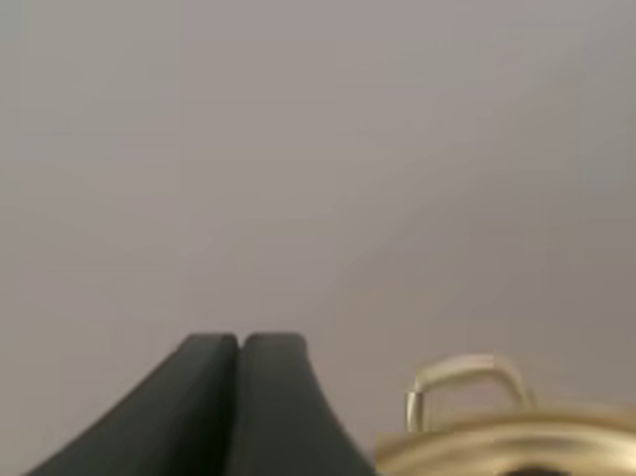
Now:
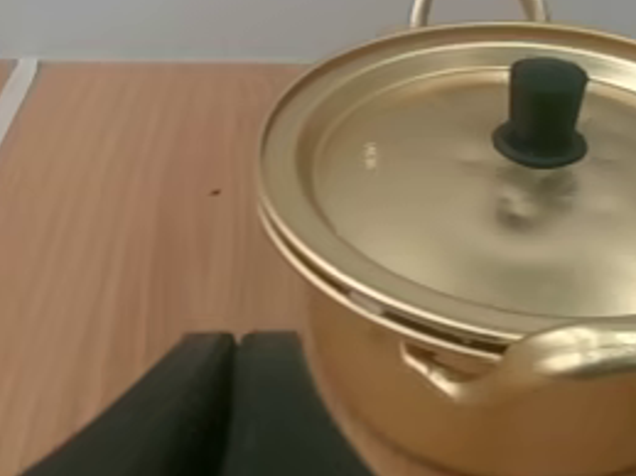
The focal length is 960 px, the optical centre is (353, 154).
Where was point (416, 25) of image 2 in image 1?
[412, 429]
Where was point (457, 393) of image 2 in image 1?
out of view
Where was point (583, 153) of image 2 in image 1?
out of view
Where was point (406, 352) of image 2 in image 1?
out of view
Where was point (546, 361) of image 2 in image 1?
out of view
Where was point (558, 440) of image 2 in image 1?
out of view
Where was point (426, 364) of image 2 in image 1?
out of view
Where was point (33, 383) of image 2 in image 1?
out of view
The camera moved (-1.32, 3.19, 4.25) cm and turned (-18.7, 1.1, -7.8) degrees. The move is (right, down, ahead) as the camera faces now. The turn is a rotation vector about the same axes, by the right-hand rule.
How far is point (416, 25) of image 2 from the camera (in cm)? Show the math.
Same point in image 1: (412, 429)
Lens distortion: small
Without the rotation = (412, 429) rotated by (18.7, -1.1, 7.8) degrees = (376, 113)
Parallax in y = 113 - 25 = 88 px
Pixels from centre = 113 - 154 = -41 px
Depth = (focal length · move down - pixels from centre · move ahead) / parallax = (960 · 3.19 - (-41) · 4.25) / 88 = (3062.4 - (-174.25)) / 88 = 3236.65 / 88 = 36.8 cm
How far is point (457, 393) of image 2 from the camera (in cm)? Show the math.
Same point in image 1: out of view, so can't triangulate
Estimated depth ≈ 24.0 cm
